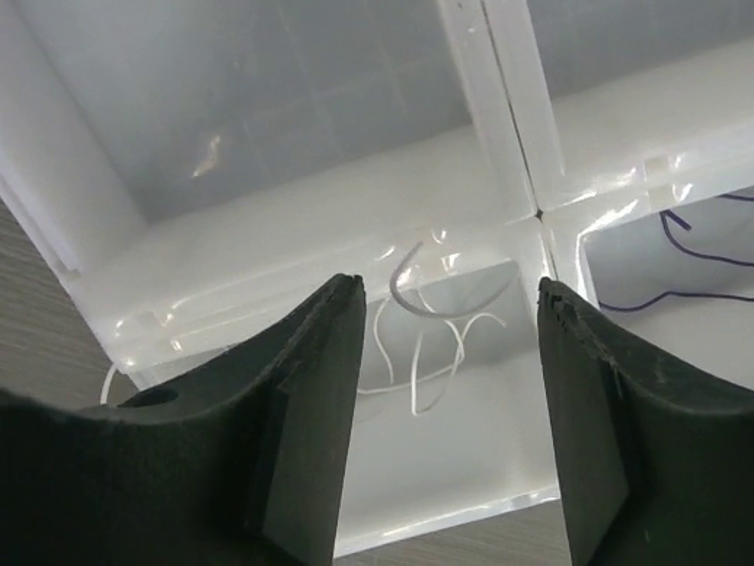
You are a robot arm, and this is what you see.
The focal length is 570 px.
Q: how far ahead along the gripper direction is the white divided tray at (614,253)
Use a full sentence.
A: The gripper's remaining advance to be level with the white divided tray at (614,253) is 7.3 cm.
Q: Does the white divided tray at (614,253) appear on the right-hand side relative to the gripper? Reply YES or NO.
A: YES
